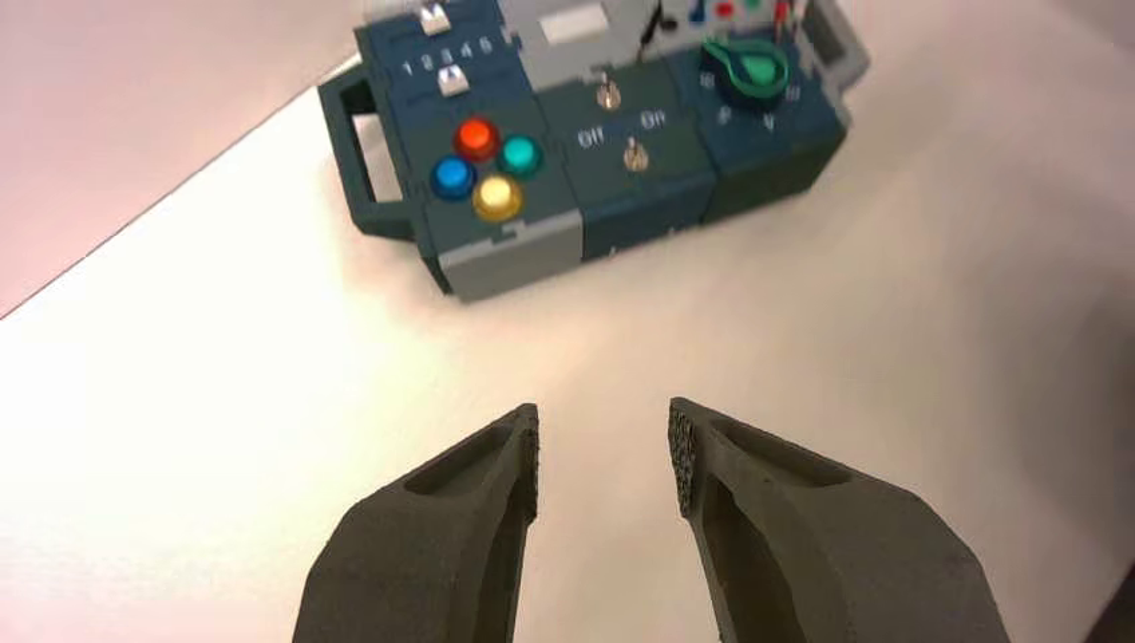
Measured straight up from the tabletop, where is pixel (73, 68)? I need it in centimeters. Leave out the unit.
12.9
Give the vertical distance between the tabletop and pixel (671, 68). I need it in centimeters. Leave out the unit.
8.7
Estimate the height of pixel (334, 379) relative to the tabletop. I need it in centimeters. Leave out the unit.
0.0
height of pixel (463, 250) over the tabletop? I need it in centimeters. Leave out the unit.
8.7
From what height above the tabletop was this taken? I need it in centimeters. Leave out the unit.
44.4
